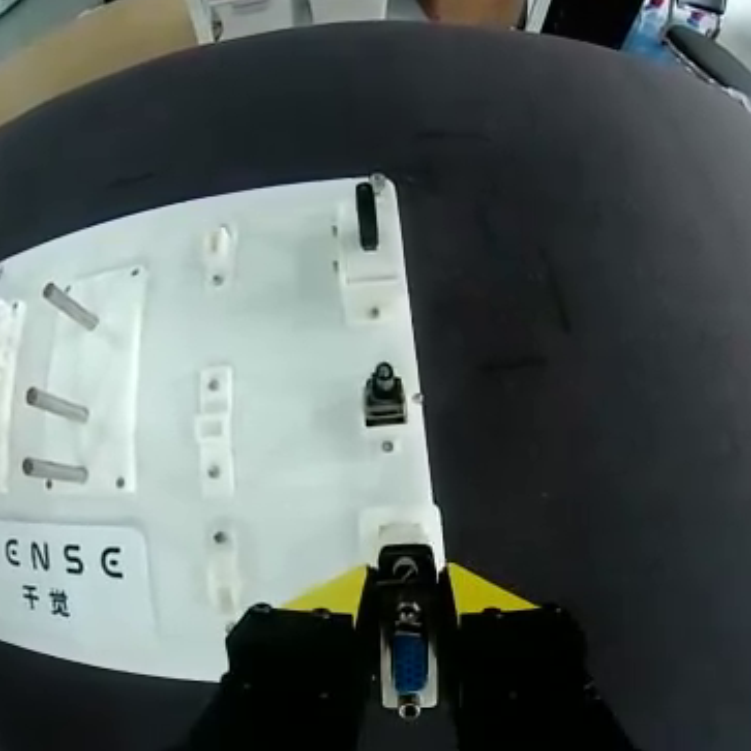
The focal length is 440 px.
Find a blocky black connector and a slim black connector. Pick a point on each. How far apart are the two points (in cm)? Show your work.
Blocky black connector: pixel (385, 392), depth ~ 17.2 cm
Slim black connector: pixel (369, 218), depth ~ 16.7 cm
Gap in the image plane ~ 7.2 cm
Depth gap = 17.2 - 16.7 = 0.5 cm
Straight-line distance = sqrt(gap in the image plane**2 + depth gap**2) = sqrt(7.2**2 + 0.5**2) = 7.2 cm
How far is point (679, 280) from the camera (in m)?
0.238
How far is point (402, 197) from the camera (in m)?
0.227
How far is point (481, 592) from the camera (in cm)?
9.7
